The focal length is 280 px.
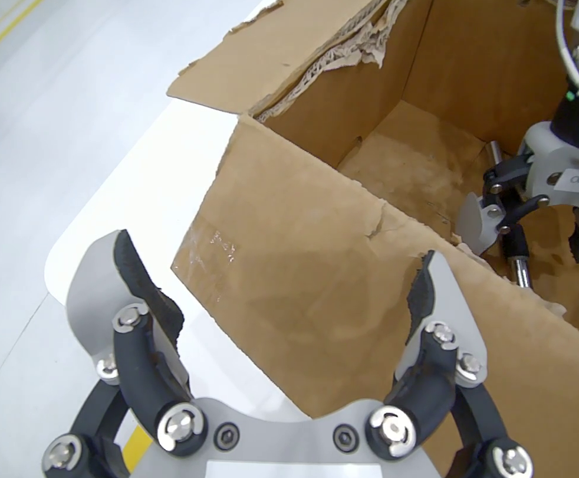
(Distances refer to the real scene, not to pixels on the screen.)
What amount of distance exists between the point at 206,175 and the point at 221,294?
19.8cm

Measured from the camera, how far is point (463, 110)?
1.034 feet

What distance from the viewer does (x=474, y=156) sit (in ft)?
1.03

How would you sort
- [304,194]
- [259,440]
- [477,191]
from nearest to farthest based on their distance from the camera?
1. [259,440]
2. [304,194]
3. [477,191]

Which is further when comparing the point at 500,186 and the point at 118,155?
the point at 118,155

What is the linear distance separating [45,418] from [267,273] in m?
1.19

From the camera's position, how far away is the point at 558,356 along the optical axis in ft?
0.34

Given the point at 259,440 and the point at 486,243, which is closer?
the point at 259,440

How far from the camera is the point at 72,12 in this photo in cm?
169.5

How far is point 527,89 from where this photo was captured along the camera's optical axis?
260 millimetres

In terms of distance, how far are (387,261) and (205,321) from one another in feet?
0.66

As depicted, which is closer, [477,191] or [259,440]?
[259,440]

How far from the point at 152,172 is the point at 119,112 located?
124.2 cm

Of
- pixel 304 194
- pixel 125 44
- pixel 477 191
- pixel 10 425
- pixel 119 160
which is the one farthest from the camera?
pixel 125 44

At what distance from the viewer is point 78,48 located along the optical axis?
1531 millimetres

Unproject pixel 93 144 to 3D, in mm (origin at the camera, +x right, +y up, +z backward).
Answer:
(-894, 432, -1236)

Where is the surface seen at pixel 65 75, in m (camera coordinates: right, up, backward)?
(-1.235, 0.899, -1.452)

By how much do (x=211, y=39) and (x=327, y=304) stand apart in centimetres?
169.2

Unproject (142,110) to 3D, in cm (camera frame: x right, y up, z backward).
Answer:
(-68.7, 60.2, -128.0)

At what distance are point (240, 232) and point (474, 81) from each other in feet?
0.98

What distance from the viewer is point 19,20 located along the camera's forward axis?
1.77 meters

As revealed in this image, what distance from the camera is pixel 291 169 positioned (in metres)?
0.15

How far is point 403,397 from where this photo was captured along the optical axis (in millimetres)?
69
